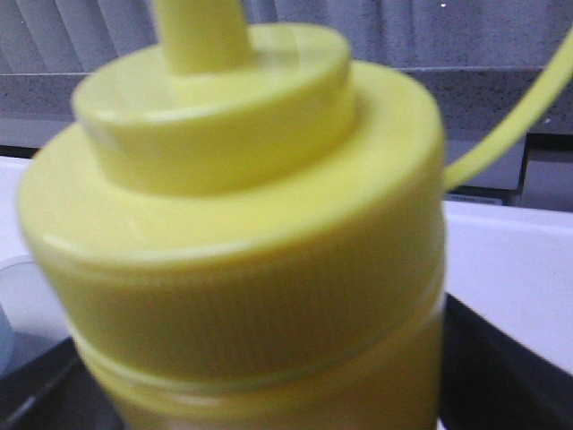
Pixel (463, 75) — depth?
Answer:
264 mm
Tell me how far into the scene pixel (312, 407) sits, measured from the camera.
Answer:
60 mm
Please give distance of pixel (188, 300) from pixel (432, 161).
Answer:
41 mm
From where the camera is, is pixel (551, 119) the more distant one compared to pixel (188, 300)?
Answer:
yes
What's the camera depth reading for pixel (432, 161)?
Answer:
66 mm
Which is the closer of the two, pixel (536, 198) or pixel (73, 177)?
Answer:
pixel (73, 177)
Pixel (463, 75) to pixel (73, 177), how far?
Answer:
254 mm
